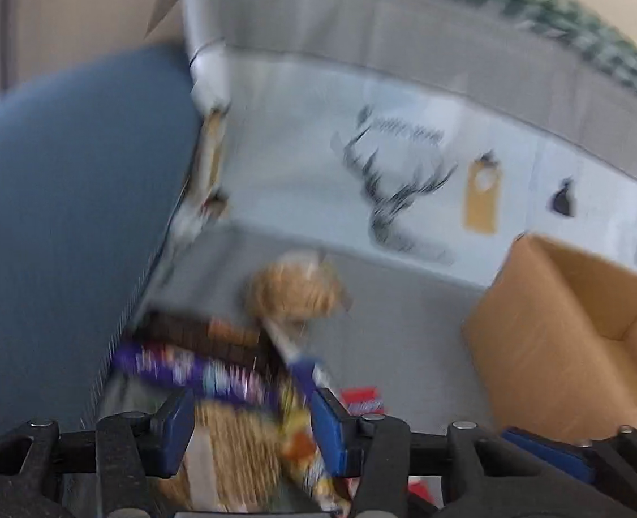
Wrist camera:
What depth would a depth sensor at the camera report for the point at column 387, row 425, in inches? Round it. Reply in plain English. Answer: Estimated at 4 inches.
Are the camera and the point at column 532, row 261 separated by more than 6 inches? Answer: yes
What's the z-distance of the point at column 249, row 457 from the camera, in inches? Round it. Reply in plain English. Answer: Maybe 9 inches.
